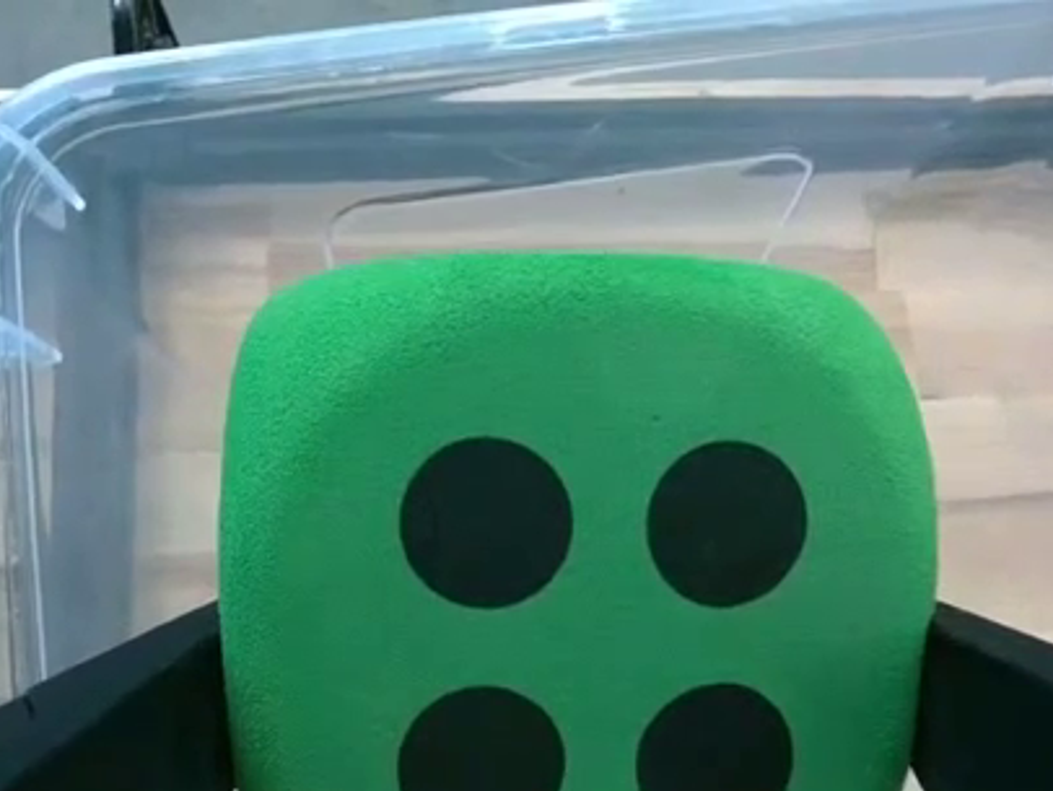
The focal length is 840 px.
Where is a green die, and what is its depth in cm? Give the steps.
Position in the image: (574, 660)
Edges: (221, 592), (934, 592)
Apparent size = 934 - 221 = 713 px
True size: about 7.5 cm
Distance = focal length * true size / apparent size = 840 * 7.5 / 713 = 8.8 cm
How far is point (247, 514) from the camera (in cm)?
8.4
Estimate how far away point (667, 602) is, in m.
0.086
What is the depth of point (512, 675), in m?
0.086
